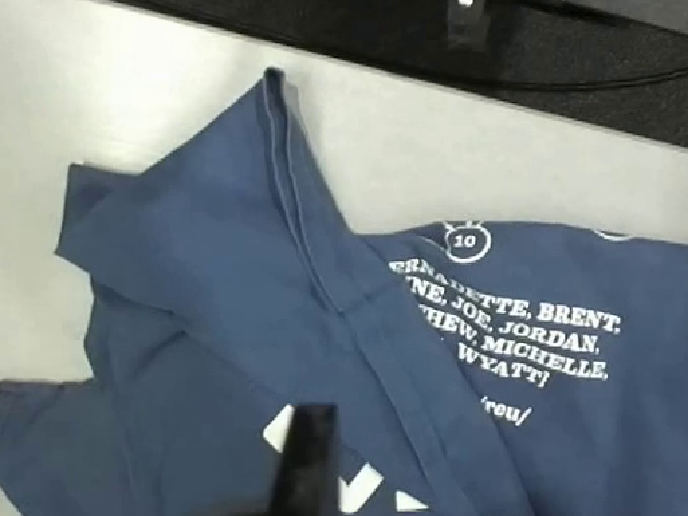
Along the camera's viewing axis, the printed names at [519, 333] is five hundred sixty-six millimetres out.
Along the camera's viewing axis, the blue T-shirt at [352, 362] is five hundred seventy-nine millimetres out.
Along the camera's viewing axis, the surface at [11, 160] is six hundred thirteen millimetres out.
